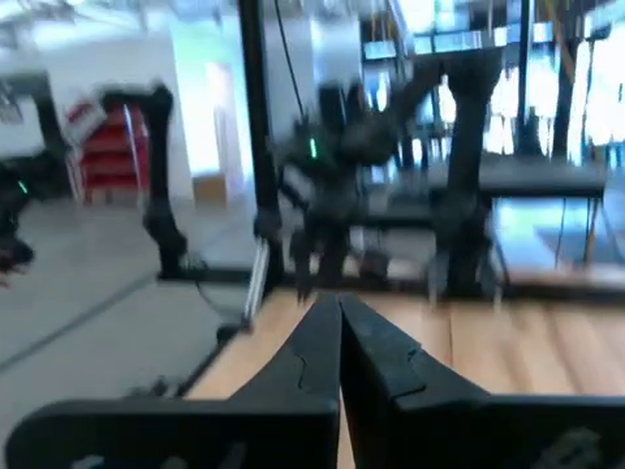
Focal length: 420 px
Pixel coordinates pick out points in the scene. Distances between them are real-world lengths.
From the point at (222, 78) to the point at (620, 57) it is 13.5 feet.
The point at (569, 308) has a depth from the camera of 2.4 feet.
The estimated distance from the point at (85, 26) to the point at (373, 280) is 16.5 feet.
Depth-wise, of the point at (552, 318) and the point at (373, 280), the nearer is the point at (552, 318).
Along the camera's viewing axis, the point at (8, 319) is 8.4 feet out.
